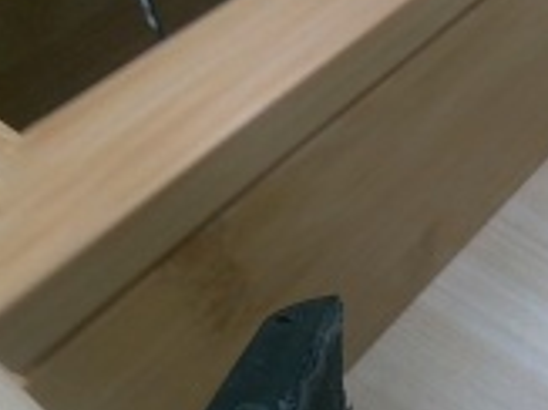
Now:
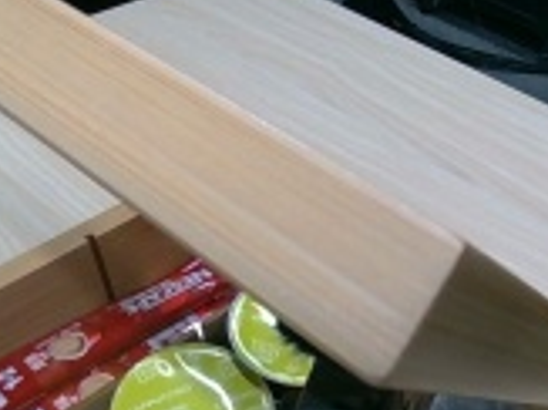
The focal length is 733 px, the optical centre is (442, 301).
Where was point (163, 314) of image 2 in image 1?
out of view
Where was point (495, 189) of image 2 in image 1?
out of view
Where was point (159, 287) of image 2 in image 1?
out of view
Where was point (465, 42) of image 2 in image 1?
out of view
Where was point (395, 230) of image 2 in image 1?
moved
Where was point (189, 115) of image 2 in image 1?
moved
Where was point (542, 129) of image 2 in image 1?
out of view
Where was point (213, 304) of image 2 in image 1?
out of view
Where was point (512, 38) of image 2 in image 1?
out of view
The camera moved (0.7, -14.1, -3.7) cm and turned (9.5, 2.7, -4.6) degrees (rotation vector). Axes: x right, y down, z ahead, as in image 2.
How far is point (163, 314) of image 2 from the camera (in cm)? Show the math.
Same point in image 1: out of view, so can't triangulate
Estimated depth ≈ 29.4 cm
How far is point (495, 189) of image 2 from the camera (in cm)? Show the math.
Same point in image 1: out of view, so can't triangulate
Estimated depth ≈ 46.5 cm
